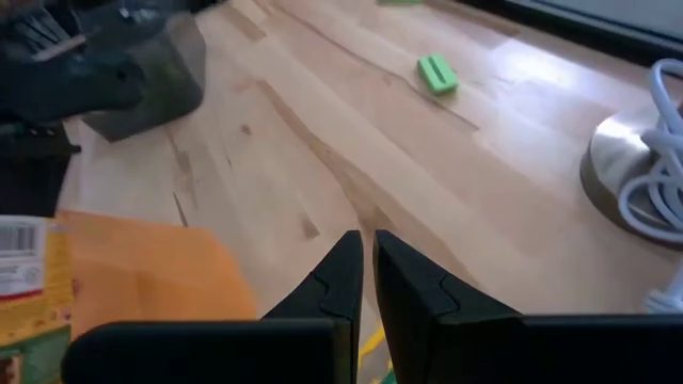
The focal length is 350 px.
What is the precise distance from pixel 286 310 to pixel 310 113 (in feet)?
0.933

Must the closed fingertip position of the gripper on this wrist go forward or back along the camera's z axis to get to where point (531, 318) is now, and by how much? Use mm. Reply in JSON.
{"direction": "back", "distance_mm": 73}

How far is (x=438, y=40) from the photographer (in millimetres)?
353

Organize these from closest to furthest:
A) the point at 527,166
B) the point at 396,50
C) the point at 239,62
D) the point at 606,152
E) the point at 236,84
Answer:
the point at 606,152, the point at 527,166, the point at 396,50, the point at 236,84, the point at 239,62

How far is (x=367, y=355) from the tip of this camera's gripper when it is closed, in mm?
101

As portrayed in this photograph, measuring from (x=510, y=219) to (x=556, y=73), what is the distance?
0.493ft

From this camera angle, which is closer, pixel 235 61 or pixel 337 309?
pixel 337 309

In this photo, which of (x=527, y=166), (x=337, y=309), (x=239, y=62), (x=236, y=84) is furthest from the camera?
(x=239, y=62)

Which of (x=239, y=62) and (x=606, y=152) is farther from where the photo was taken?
(x=239, y=62)

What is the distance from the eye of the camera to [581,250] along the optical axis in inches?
7.50

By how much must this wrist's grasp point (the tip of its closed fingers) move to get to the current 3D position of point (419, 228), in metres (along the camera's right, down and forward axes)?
(0.041, 0.006, 0.114)

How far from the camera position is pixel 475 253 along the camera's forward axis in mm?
204

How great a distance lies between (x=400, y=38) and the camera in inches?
14.64

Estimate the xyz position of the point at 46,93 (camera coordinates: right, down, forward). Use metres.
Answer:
(-0.136, -0.045, 0.160)

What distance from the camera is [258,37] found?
0.459 metres

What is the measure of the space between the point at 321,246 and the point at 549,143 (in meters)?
0.172

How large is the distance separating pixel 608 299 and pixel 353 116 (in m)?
0.219

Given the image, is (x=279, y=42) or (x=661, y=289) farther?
(x=279, y=42)

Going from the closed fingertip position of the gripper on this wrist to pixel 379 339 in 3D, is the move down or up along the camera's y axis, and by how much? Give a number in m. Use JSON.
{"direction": "down", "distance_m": 0.061}

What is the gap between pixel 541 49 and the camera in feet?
0.997

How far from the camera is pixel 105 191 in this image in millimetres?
331

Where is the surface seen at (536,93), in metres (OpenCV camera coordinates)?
(0.154, -0.076, 0.272)

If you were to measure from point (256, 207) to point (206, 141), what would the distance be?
0.116m

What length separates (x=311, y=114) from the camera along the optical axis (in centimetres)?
32.7

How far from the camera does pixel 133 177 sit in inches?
13.17

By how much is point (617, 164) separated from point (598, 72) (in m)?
0.114

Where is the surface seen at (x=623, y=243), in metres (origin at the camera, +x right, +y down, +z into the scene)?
(0.153, 0.029, 0.187)
